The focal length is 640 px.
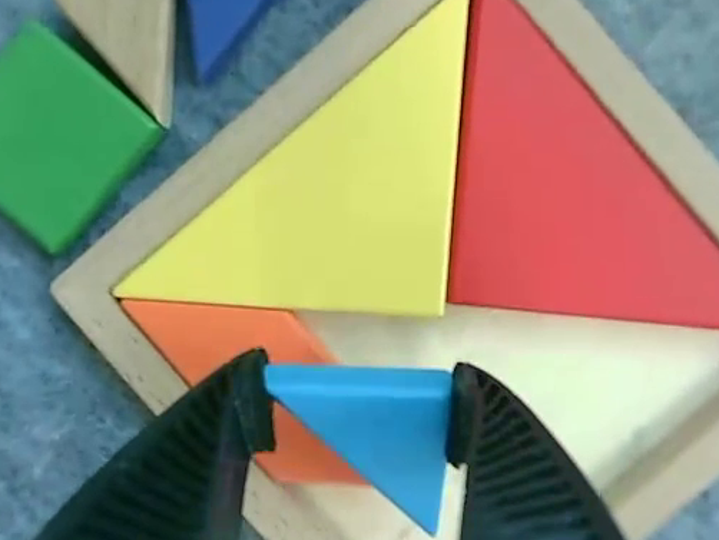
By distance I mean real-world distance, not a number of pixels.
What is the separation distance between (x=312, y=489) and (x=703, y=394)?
3.33 inches

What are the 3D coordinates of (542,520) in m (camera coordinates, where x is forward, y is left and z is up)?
(0.086, -0.024, -0.033)

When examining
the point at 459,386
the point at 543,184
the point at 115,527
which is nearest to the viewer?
the point at 115,527

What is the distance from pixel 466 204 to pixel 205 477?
0.071m

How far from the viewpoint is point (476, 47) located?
0.421 ft

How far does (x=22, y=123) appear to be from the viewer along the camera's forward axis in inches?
5.07

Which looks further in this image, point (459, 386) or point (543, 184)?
point (543, 184)

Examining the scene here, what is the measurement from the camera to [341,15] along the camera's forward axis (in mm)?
137

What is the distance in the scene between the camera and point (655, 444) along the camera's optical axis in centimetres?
13.9

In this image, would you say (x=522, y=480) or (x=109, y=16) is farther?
(x=109, y=16)

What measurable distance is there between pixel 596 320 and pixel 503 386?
40 millimetres

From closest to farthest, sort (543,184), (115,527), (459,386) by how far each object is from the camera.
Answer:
1. (115,527)
2. (459,386)
3. (543,184)

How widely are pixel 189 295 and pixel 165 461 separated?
4.2cm

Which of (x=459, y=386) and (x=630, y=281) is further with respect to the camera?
(x=630, y=281)

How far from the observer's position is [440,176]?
12.9cm

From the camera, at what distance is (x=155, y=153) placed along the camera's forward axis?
0.137m

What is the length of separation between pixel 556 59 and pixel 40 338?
0.403 feet

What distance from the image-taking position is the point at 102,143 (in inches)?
5.08

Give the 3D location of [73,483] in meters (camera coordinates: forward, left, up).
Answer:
(0.141, 0.063, -0.047)

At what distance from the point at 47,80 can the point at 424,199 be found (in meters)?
0.080

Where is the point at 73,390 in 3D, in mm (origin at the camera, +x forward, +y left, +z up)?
(140, 62, -26)

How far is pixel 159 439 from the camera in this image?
3.83 inches

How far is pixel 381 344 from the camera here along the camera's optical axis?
0.449 feet
